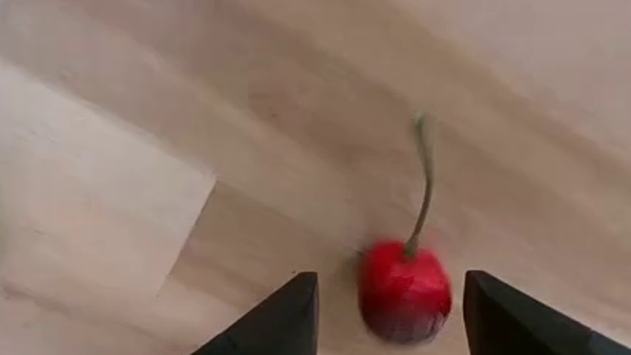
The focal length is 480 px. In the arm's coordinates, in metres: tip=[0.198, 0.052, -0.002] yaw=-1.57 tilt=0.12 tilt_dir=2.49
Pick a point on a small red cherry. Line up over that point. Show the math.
Small red cherry: pixel (406, 294)
Going straight down, the gripper lands at: (399, 291)
Error right in the picture ≈ 0.001 m
Error up in the picture ≈ 0.003 m
Picture right, in the arm's axes = (cos(yaw), sin(yaw)) = (cos(-1.57), sin(-1.57)) = (0.001, -1.000)
Picture up, in the arm's axes = (-sin(yaw), cos(yaw)) = (1.000, 0.001)
Move = error right · picture right + error up · picture up = 0.001 · (0.001, -1.000) + 0.003 · (1.000, 0.001) = (0.003, -0.001) m
Target = tip + move = (0.198, 0.052) + (0.003, -0.001) = (0.201, 0.051) m
Length of the move = √(0.003² + (-0.001)²) = 0.003 m
Lined up already (within 0.02 m)? 0.003 < 0.02, so yes
